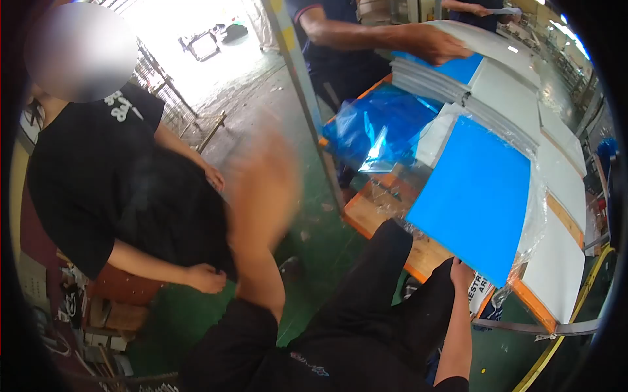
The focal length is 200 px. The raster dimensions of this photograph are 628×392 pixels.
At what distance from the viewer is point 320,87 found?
28.31 inches

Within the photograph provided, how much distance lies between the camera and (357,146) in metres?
0.505

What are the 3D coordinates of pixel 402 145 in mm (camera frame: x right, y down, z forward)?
(195, -128, 416)

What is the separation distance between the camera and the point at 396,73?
20.28 inches

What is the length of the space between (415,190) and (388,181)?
6.8 centimetres

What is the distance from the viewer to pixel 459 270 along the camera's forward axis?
458 mm

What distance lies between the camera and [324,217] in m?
1.245

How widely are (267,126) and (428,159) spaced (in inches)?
67.90

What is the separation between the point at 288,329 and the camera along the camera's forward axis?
0.978 meters

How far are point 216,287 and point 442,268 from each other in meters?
0.695

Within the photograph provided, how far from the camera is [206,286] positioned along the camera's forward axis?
17.31 inches

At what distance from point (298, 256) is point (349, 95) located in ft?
2.900

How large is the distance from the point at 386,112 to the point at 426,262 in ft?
2.393

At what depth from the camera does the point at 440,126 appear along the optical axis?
0.394 metres

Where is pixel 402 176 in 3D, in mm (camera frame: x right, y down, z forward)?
(199, -60, 434)

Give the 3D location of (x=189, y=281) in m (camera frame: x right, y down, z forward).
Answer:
(-0.336, 0.210, 0.418)

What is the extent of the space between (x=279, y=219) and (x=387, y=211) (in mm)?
298

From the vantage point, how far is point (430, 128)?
39.9cm
